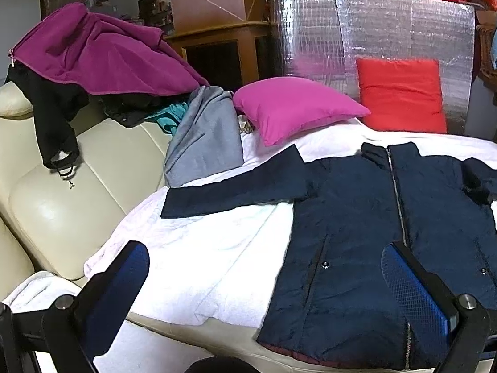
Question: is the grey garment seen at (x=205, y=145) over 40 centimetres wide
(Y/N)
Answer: N.

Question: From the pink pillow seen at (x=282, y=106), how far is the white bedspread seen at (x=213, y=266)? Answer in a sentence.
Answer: I get 52.7 centimetres.

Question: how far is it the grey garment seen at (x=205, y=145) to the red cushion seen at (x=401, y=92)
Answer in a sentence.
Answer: That's roughly 85.1 centimetres.

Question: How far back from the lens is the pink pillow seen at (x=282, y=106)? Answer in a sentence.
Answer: I'd estimate 83.6 centimetres.

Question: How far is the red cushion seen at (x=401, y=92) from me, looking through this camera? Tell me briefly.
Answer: Depth: 106.3 centimetres.

